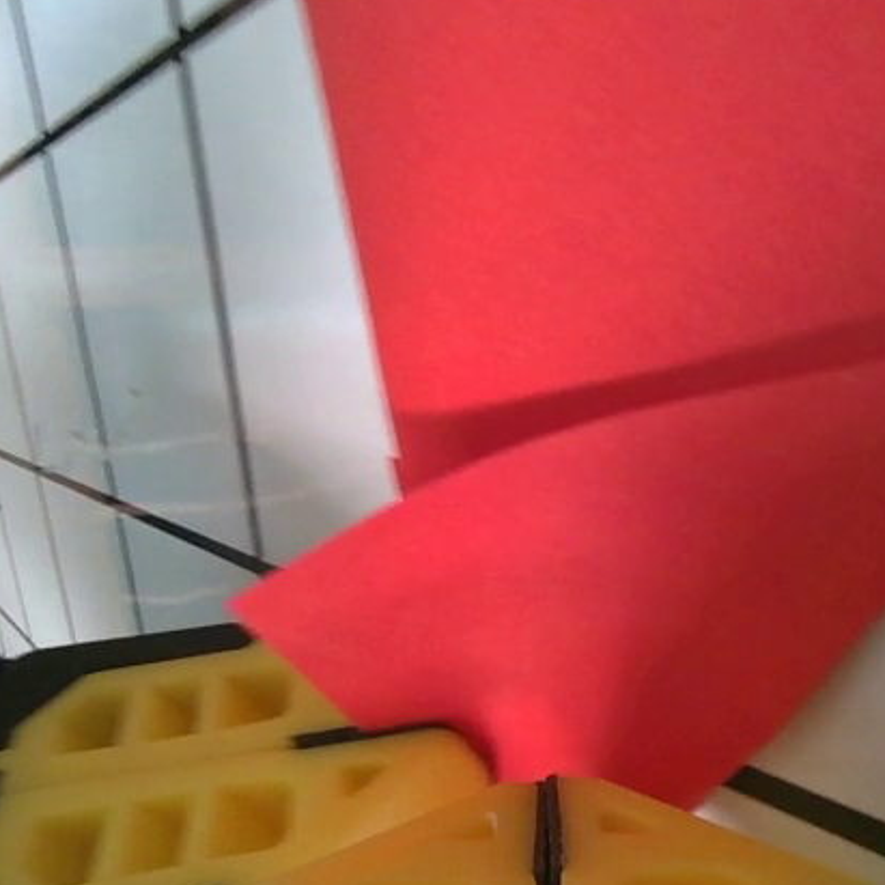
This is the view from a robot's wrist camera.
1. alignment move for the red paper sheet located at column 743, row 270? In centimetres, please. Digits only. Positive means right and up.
1.7, 5.8
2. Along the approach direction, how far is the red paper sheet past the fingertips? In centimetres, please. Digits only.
1.0
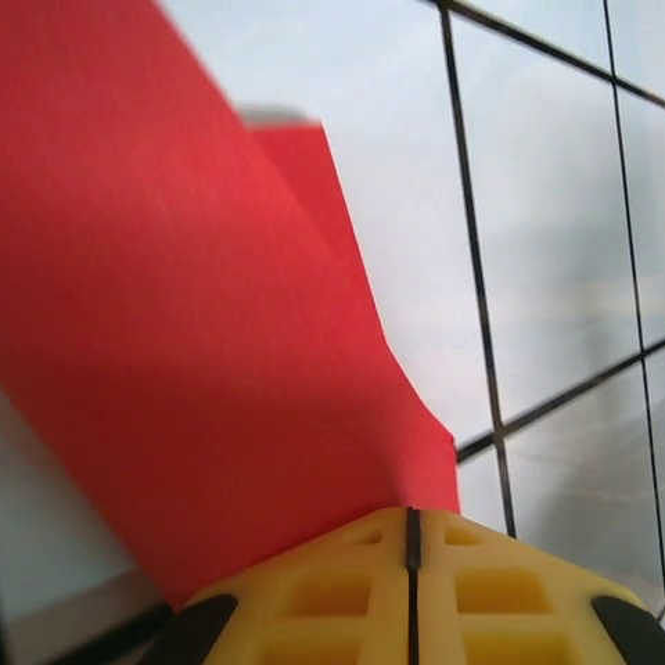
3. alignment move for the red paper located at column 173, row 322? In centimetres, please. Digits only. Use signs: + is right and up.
-3.3, 4.1
